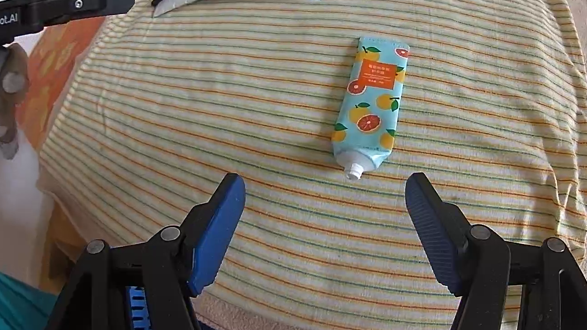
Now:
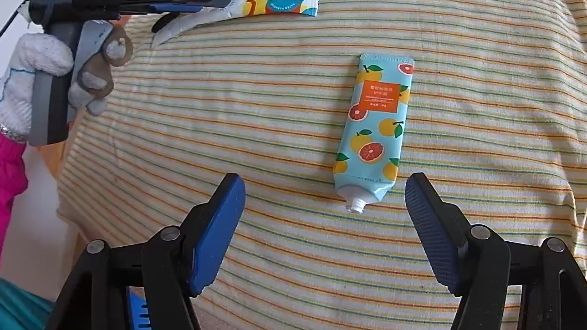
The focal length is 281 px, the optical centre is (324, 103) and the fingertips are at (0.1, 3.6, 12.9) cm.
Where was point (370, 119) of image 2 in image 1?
[368, 94]
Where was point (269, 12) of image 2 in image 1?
out of view
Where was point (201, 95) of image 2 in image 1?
[198, 67]
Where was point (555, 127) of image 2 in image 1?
[538, 115]
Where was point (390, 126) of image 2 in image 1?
[387, 101]
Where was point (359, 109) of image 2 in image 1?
[358, 84]
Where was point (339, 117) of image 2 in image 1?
[337, 91]
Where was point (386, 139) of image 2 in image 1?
[383, 112]
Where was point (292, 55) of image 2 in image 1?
[293, 34]
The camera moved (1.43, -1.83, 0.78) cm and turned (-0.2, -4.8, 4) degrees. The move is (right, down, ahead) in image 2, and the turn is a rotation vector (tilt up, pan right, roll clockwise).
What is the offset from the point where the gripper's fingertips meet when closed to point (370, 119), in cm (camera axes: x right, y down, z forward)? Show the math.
In image 1: (368, 94)
Lens distortion: small
Without the rotation = (368, 94) rotated by (0.2, 4.8, -4) degrees = (392, 89)
Shift in y = 89 - 119 = -30 px
Pixels from centre = 89 - 103 = -14 px
Depth = (focal length · move down - pixels from centre · move ahead) / shift = (281 · (-1.83) - (-14) · 0.78) / (-30) = (-514.23 - (-10.92)) / (-30) = -503.31 / (-30) = 16.8 cm
Right of the camera = (x - centre x) · depth / focal length = (370 - 324) · 16.8 / 281 = 2.8 cm
Down from the camera = (y - centre y) · depth / focal length = (119 - 103) · 16.8 / 281 = 1.0 cm
From the fingertips = (right, down, depth) - fingertips = (2.8, 1.0, 16.8) - (0.1, 3.6, 12.9) = (2.7, -2.6, 3.9) cm
Between the fingers? no
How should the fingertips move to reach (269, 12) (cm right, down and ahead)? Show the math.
In image 1: out of view, so can't triangulate
Estimated depth ≈ 23.0 cm
Right of the camera ≈ -4.8 cm
Down from the camera ≈ -7.8 cm
From the fingertips = (right, down, depth) - fingertips = (-4.8, -7.8, 23.0) - (0.1, 3.6, 12.9) = (-4.9, -11.4, 10.1) cm
Between the fingers? no
